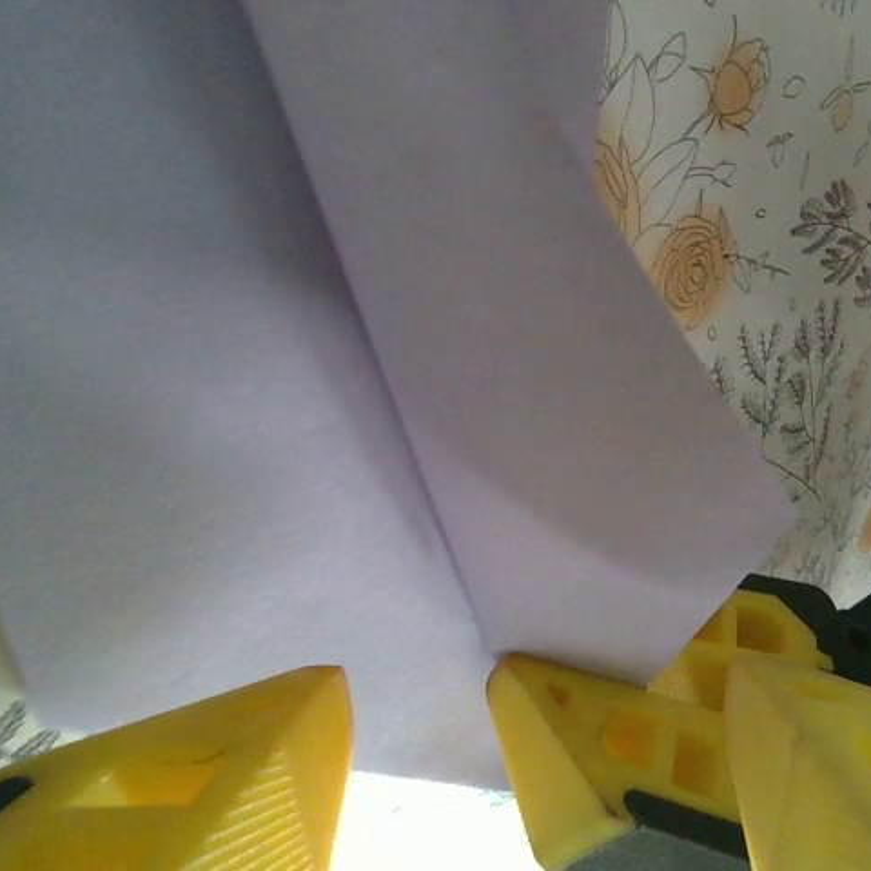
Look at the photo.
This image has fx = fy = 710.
Operator: Which way must you shift to be aligned with the paper at (x=303, y=363): left or right?
Robot: left
Operator: Along the gripper's forward direction, how far do the fingertips have left to the paper at (x=303, y=363) in cm?
Robot: ~2.6 centimeters
